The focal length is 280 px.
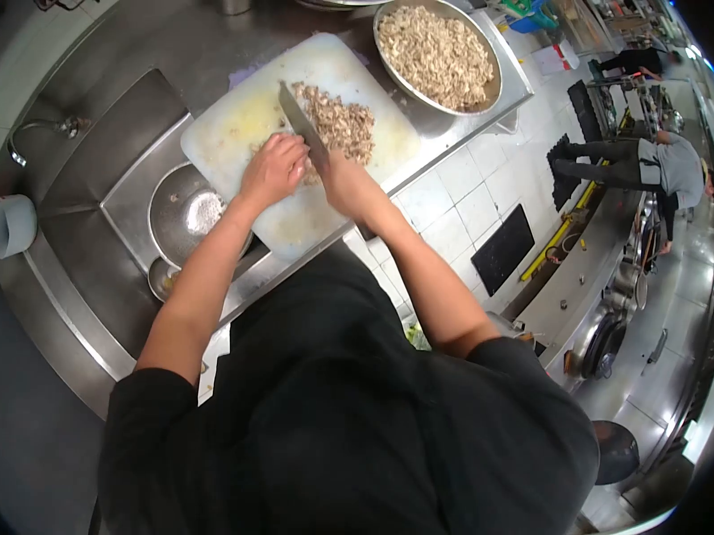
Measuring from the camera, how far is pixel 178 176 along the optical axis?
0.646 metres

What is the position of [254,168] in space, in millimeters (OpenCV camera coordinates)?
(-169, -166, 414)

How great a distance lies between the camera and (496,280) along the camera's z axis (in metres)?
1.815

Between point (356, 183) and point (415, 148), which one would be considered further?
point (415, 148)

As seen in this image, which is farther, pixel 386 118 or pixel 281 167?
pixel 386 118

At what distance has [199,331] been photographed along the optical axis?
0.997ft

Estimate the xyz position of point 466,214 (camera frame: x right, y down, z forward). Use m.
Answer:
(0.689, -0.328, 1.606)

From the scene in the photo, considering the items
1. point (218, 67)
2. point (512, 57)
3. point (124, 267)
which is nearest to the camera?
point (218, 67)

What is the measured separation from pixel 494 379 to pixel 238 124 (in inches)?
21.40

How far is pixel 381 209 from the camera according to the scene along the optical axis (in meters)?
0.365

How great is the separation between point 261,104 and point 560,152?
251.5 cm

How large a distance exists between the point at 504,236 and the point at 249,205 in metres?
1.815

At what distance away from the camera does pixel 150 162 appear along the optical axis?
705mm

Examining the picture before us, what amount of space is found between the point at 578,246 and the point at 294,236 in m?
2.029

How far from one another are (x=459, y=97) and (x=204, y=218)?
804 millimetres

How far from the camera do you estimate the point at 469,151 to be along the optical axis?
59.01 inches

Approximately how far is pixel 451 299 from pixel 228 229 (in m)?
0.344

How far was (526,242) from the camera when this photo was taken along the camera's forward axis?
1862 millimetres

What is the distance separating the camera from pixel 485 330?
1.158 feet

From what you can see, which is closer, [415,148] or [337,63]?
[337,63]

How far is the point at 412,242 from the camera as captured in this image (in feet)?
1.199

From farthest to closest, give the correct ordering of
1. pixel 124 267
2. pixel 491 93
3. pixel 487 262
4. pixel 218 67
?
pixel 487 262, pixel 124 267, pixel 491 93, pixel 218 67

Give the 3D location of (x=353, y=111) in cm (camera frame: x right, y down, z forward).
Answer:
(-0.2, -30.4, 47.3)
